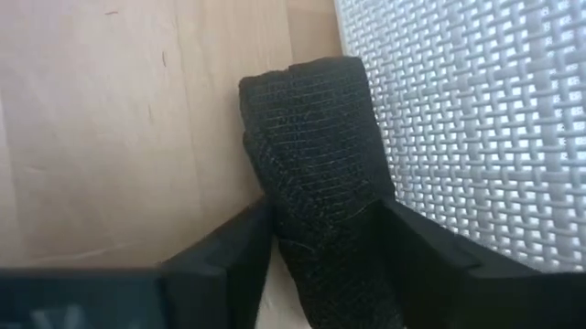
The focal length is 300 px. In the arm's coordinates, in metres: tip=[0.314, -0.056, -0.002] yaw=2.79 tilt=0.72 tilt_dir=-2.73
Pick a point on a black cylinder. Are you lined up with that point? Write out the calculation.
Black cylinder: pixel (311, 174)
Where the gripper would land if lowered vertically: (323, 215)
Error right in the image ≈ -0.014 m
Error up in the image ≈ 0.014 m
Image right, in the arm's axes = (cos(yaw), sin(yaw)) = (cos(2.79), sin(2.79)) = (-0.939, 0.344)
Image up, in the arm's axes = (-sin(yaw), cos(yaw)) = (-0.344, -0.939)
Move = error right * image right + error up * image up = -0.014 * (-0.939, 0.344) + 0.014 * (-0.344, -0.939) = (0.008, -0.018) m
Target = tip + move = (0.314, -0.056) + (0.008, -0.018) = (0.322, -0.074) m
Distance to move = sqrt(0.008^2 + (-0.018)^2) = 0.01970 m
Lined up (within 0.02 m)? 0.01970 < 0.02, so yes
